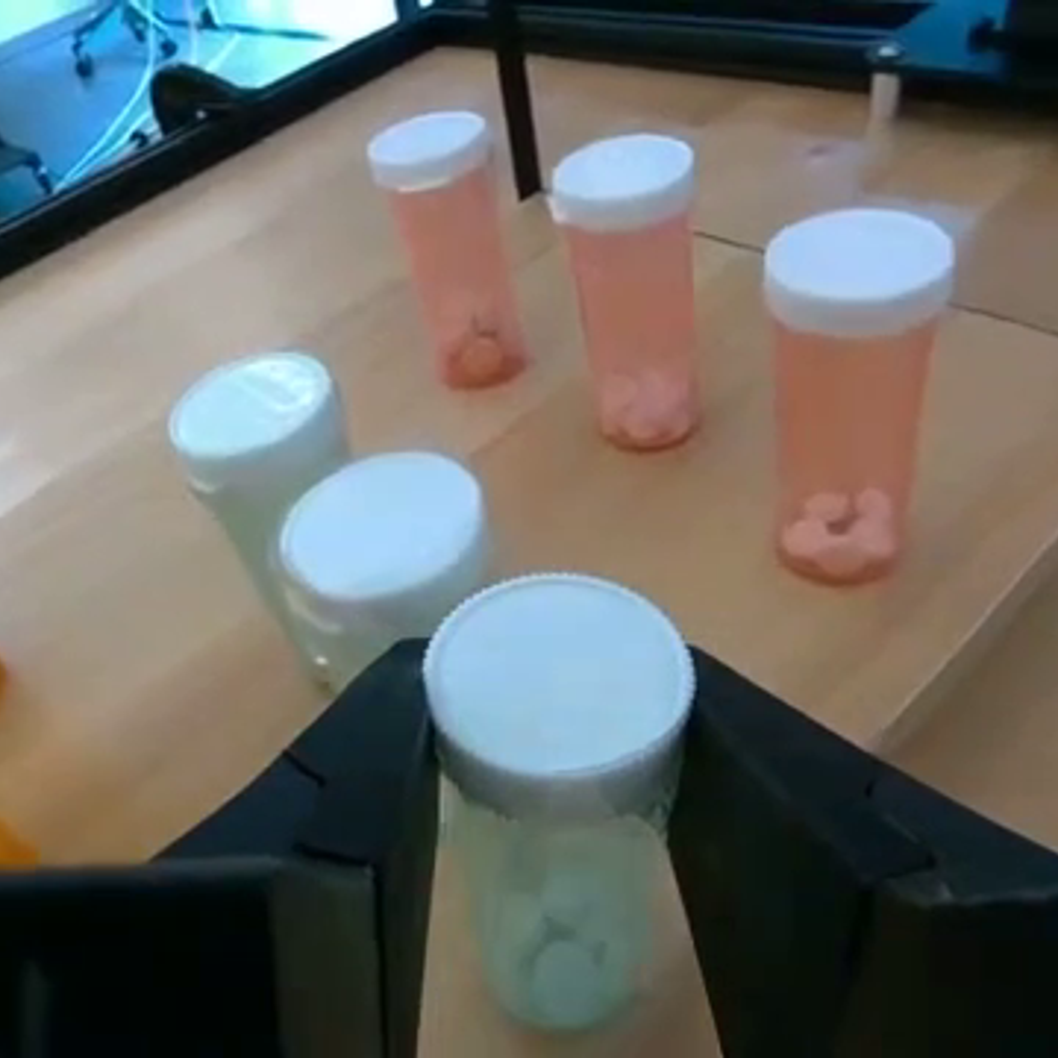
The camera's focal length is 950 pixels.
If the image is cropped to the columns between its right edge and the small bottle at (859, 263)'s center, is the cap at (559, 662)'s center inside the crop?
no
Counting the small bottle at (859, 263) and the cap at (559, 662), how many lie further right in the image than the cap at (559, 662): one or none?
one
Relative to the small bottle at (859, 263), does the cap at (559, 662) belong to the background or the foreground of the shot?
the foreground
